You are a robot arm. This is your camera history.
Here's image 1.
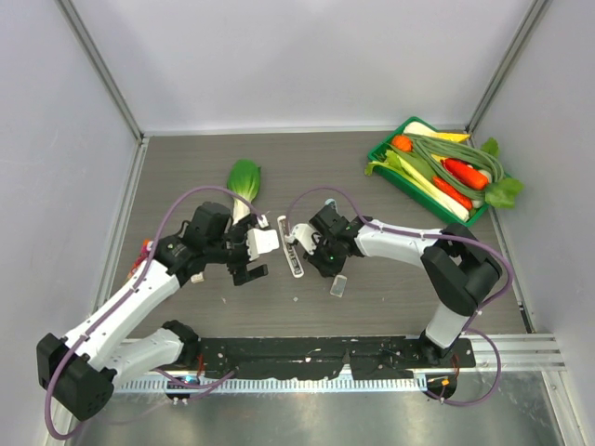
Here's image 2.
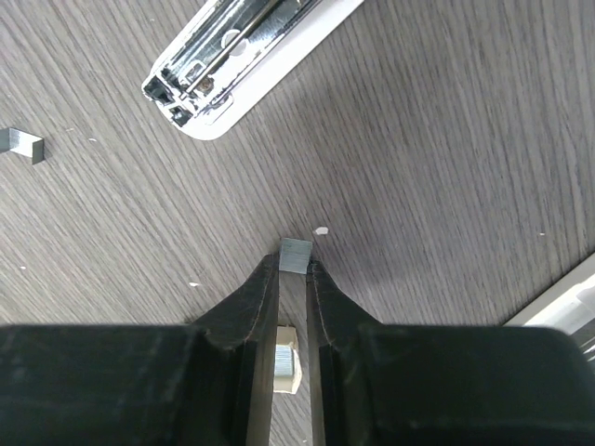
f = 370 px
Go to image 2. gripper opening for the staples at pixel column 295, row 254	0.5 inches
